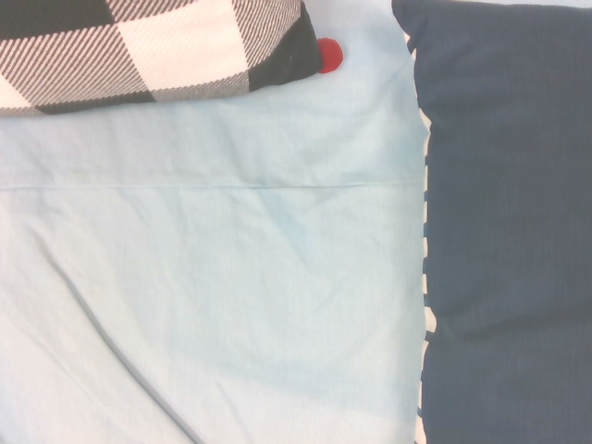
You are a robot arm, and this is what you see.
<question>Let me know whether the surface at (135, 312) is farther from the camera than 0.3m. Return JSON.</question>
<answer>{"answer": true}</answer>
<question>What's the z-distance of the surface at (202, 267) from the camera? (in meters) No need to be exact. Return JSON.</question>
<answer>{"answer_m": 0.41}</answer>
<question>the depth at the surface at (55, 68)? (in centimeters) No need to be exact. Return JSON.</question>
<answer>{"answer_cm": 34}</answer>
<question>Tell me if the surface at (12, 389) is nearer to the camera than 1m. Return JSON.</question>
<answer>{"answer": true}</answer>
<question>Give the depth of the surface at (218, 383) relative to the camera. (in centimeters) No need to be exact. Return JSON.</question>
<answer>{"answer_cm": 40}</answer>
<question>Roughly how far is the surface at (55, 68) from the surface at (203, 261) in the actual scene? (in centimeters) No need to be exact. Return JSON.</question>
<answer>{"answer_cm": 16}</answer>
